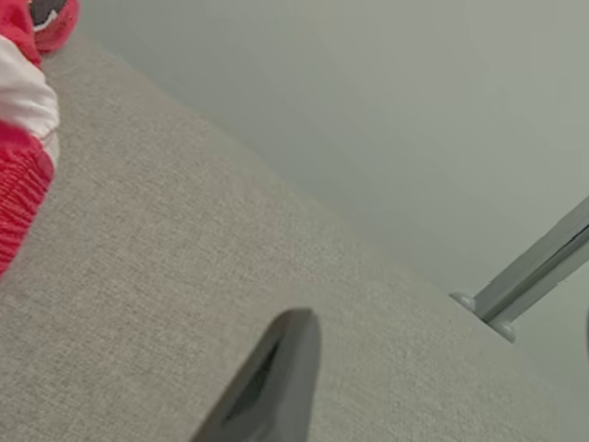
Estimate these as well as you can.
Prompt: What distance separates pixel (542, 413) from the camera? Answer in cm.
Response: About 41.3 cm

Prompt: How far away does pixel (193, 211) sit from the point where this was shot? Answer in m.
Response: About 0.349 m

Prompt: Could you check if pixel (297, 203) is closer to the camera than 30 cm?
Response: No

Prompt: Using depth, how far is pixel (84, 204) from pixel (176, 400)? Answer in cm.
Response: About 9.5 cm

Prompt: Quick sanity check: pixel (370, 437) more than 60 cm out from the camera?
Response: No

